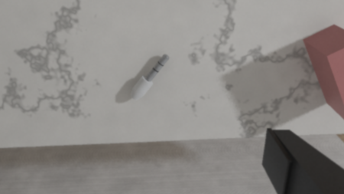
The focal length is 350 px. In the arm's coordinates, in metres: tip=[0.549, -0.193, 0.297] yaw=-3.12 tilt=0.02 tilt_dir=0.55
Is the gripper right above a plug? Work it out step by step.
Plug: pixel (147, 80)
Where the gripper would land: (135, 14)
Error right in the picture ≈ 0.009 m
Error up in the picture ≈ -0.059 m
Picture right, in the arm's axes = (cos(yaw), sin(yaw)) = (cos(-3.12), sin(-3.12)) = (-1.000, -0.022)
Picture up, in the arm's axes = (-sin(yaw), cos(yaw)) = (0.022, -1.000)
Move = error right * picture right + error up * picture up = 0.009 * (-1.000, -0.022) + (-0.059) * (0.022, -1.000) = (-0.010, 0.059) m
Goal = tip + move = (0.549, -0.193) + (-0.010, 0.059) = (0.539, -0.134) m
Distance to move = sqrt((-0.010)^2 + 0.059^2) = 0.060 m
Lined up (within 0.02 m)? 0.060 >= 0.02, so no
